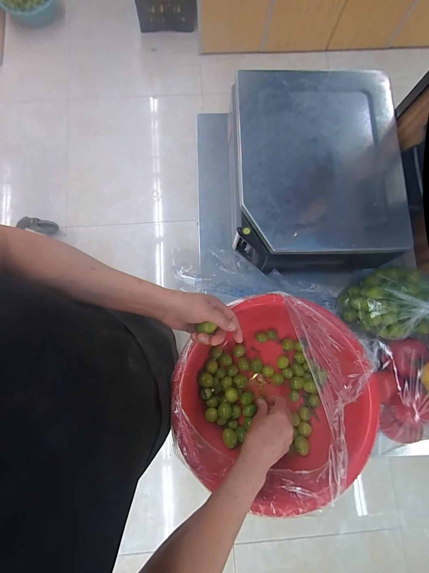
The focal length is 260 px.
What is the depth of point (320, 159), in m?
0.452
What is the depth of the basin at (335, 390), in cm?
48.0
